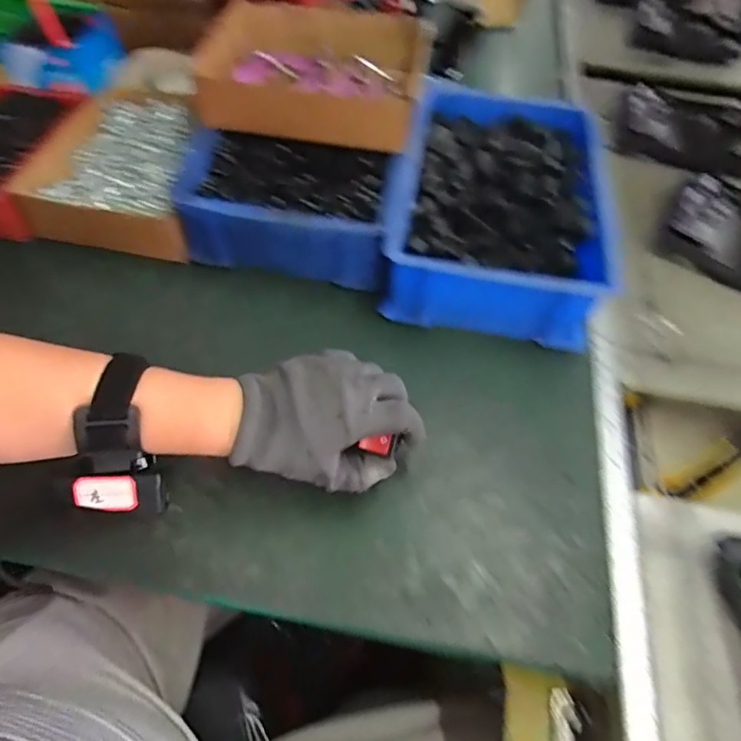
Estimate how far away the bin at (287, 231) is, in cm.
51.0
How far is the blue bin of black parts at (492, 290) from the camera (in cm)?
53.6
